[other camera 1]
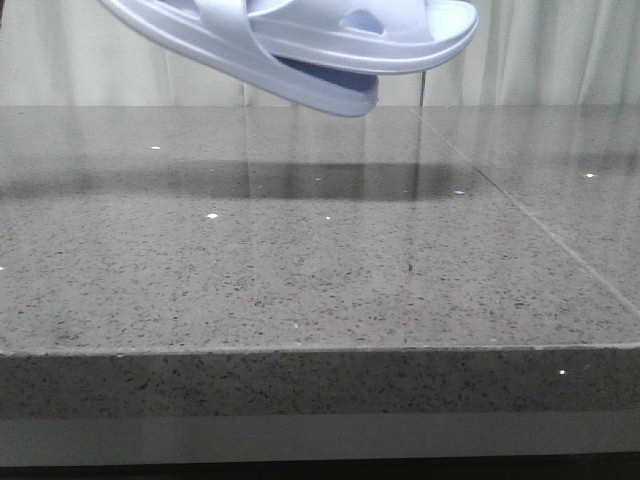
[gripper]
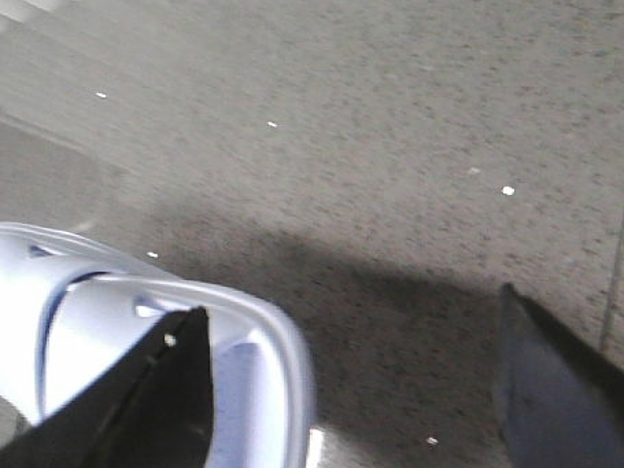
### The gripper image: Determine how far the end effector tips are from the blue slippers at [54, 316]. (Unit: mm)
242 millimetres

